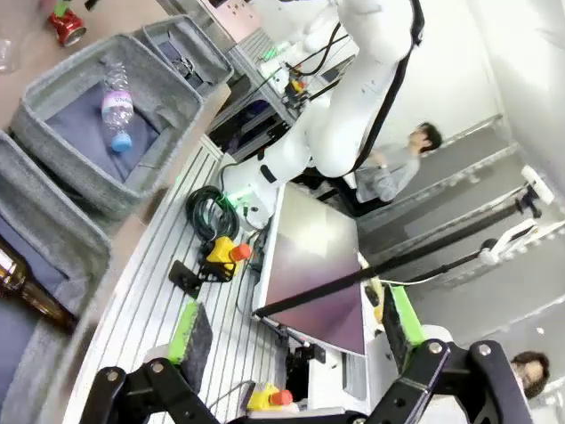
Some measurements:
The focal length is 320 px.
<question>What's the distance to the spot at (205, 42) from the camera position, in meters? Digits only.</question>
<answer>0.769</answer>
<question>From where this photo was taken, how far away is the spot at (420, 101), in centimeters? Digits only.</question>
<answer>329.1</answer>
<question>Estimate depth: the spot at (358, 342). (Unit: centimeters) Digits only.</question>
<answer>88.5</answer>
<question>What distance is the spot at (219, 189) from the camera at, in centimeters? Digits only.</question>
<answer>91.0</answer>
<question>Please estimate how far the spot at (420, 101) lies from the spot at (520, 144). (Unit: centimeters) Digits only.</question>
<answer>130.0</answer>
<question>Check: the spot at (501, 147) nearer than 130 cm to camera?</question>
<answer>No</answer>
